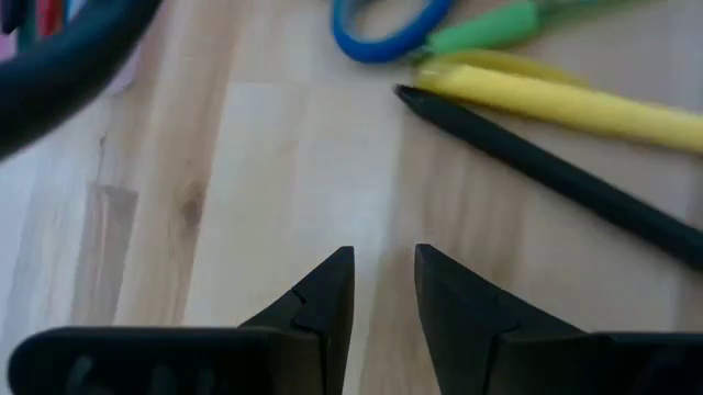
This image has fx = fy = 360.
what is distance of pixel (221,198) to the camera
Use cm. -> about 16.2 centimeters
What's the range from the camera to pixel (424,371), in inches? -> about 4.9 inches
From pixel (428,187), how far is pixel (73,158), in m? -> about 0.201 meters
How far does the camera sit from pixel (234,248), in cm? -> about 15.7 centimeters
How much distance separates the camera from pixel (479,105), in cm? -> about 12.6 centimeters
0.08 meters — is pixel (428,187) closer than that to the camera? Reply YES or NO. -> NO
